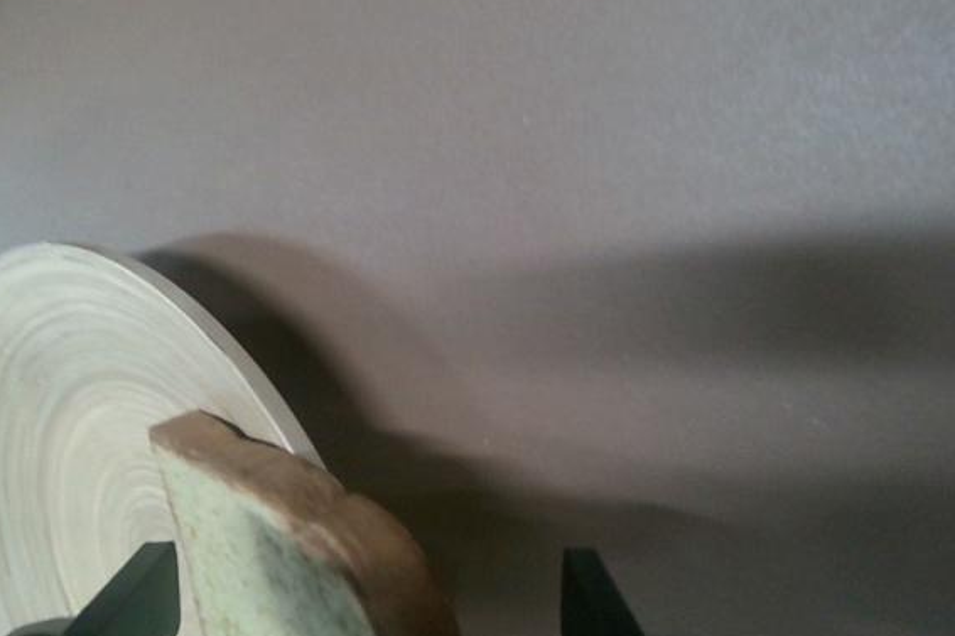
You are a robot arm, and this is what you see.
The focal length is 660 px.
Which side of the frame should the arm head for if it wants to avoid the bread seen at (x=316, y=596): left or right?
Right.
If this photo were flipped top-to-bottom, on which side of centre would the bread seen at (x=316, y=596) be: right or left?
Left.
